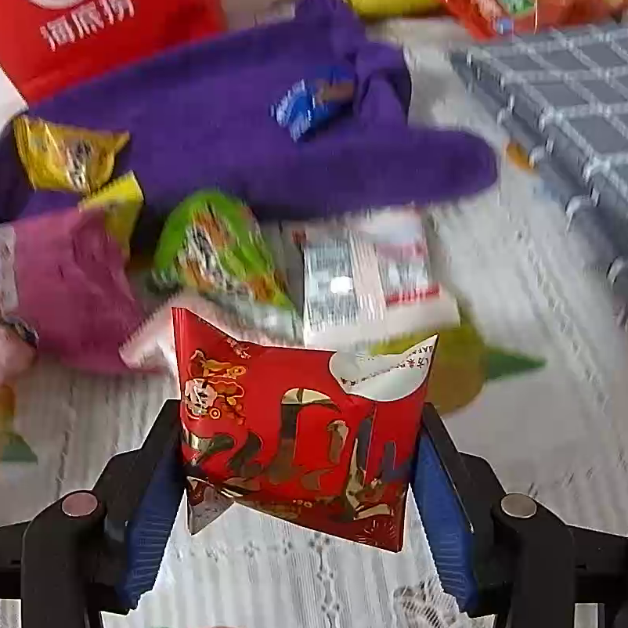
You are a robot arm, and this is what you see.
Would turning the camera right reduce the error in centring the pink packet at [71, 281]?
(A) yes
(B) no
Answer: B
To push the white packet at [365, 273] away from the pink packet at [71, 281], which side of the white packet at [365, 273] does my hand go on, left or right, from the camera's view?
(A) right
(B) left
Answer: B
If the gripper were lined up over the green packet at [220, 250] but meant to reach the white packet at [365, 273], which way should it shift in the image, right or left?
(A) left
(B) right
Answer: B
